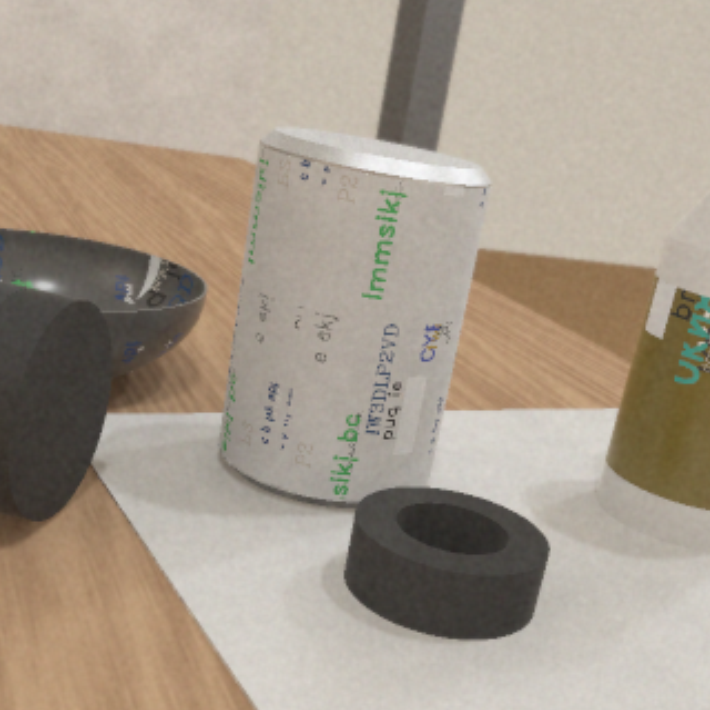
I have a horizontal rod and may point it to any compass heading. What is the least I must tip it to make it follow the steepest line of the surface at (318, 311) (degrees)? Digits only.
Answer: 90
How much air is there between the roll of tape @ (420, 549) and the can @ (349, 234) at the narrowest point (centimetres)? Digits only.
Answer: 2.1
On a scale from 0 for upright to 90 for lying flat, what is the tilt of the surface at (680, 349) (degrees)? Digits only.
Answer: 0
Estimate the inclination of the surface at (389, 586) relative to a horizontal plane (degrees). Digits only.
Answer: 90
